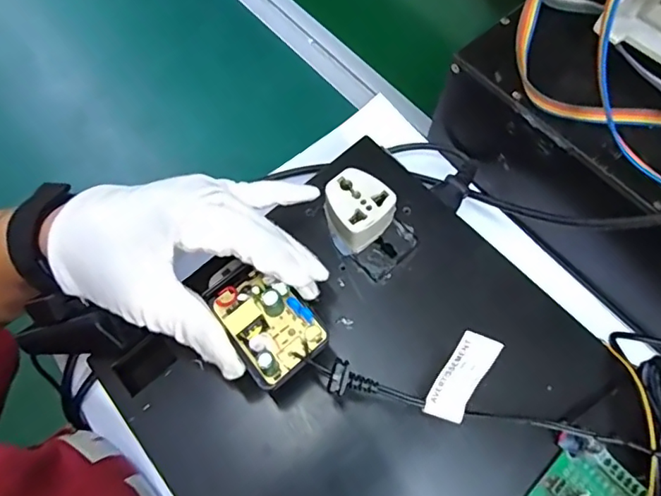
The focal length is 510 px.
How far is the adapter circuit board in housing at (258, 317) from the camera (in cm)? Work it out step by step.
Edge pixels: (224, 266), (297, 371)
True size ≈ 6.2 cm
Size in the image = sqrt((297 - 224)^2 + (371 - 266)^2) = 128 px
Distance = focal length * true size / size in the image = 510 * 6.2 / 128 = 24.7 cm
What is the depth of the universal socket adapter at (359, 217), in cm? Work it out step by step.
Edge pixels: (354, 167), (354, 254)
True size ≈ 5.4 cm
Size in the image = 254 - 167 = 87 px
Distance = focal length * true size / size in the image = 510 * 5.4 / 87 = 31.7 cm
